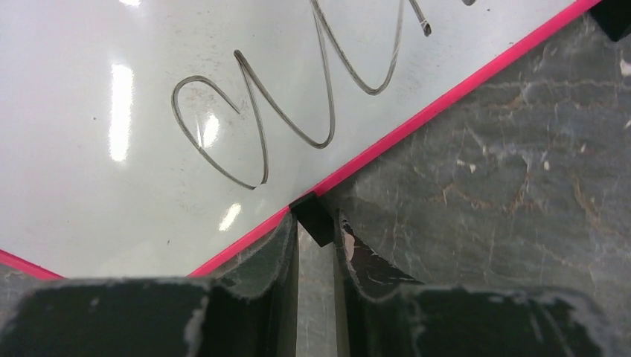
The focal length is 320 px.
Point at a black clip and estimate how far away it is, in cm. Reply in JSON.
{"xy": [309, 210], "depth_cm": 15.7}
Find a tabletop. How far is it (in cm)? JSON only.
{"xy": [521, 186], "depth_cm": 14.7}
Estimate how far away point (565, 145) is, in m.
0.143
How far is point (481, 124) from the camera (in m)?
0.152
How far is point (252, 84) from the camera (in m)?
0.152
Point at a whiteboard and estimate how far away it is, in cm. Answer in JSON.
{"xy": [149, 111], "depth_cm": 15.5}
